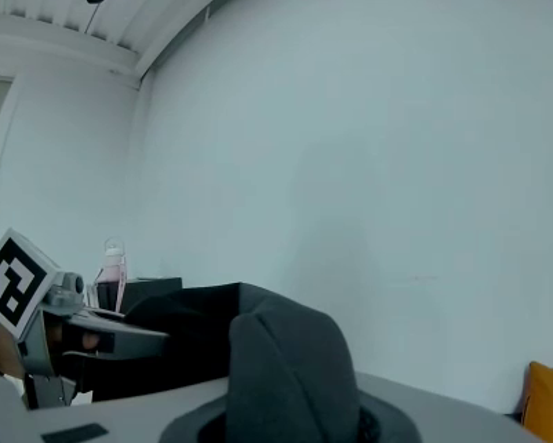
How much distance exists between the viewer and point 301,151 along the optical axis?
2.059 ft

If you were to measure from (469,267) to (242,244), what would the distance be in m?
0.664

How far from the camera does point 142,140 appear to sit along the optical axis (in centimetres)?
141.1

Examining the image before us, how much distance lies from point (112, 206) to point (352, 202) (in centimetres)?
156.7

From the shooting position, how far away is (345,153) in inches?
21.45

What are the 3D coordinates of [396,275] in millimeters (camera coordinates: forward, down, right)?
(430, 120, 282)

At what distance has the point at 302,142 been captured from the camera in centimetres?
62.7

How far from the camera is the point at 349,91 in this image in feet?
1.825

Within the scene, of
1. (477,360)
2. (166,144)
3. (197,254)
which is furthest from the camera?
(166,144)

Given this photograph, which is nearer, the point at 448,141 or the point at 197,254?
the point at 448,141

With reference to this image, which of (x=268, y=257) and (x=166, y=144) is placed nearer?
(x=268, y=257)

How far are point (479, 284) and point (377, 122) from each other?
1.537ft

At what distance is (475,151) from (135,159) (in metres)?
1.782

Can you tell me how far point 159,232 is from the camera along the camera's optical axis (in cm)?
109.8

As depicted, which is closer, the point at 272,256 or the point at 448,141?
the point at 448,141

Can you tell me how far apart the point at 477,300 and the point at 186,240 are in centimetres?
105.3

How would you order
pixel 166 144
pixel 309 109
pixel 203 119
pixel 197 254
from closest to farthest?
pixel 309 109
pixel 197 254
pixel 203 119
pixel 166 144

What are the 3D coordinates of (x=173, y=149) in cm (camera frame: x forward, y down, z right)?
(110.3, -40.2, -56.5)

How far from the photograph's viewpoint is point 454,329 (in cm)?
33.0

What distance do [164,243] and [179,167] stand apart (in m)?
0.397

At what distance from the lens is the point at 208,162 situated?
2.921 ft

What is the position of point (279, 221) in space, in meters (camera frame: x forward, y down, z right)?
(0.644, 0.000, 0.008)

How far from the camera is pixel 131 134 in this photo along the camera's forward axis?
1.429m
